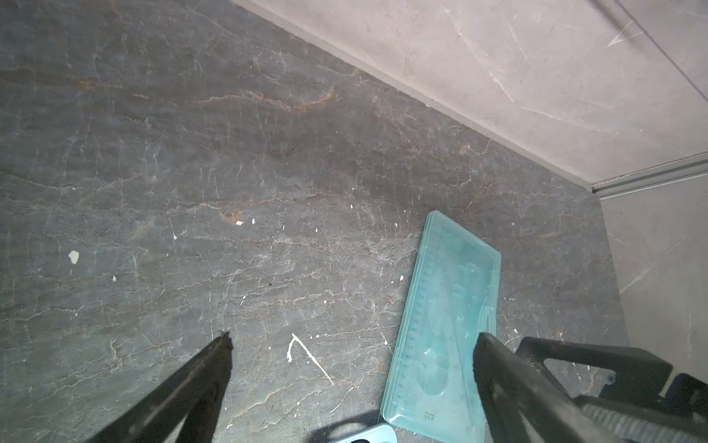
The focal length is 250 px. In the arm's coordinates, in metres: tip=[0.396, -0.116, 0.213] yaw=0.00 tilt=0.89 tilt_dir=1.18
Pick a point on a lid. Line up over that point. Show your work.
Lid: at (431, 403)
Spot straight below the gripper: (274, 322)
Error right in the picture ≈ 0.200 m
Error up in the picture ≈ -0.093 m
Picture right, in the arm's axes = (cos(yaw), sin(yaw)) = (cos(0.00), sin(0.00)) = (1.000, 0.000)
Picture up, in the arm's axes = (-sin(yaw), cos(yaw)) = (0.000, 1.000)
Move = error right * picture right + error up * picture up = 0.200 * (1.000, 0.000) + (-0.093) * (0.000, 1.000) = (0.200, -0.093) m
New position = tip + move = (0.396, -0.116) + (0.200, -0.093) = (0.596, -0.209) m
Distance to move = sqrt(0.200^2 + (-0.093)^2) = 0.221 m
Lined up already (within 0.02 m)? 0.221 >= 0.02, so no
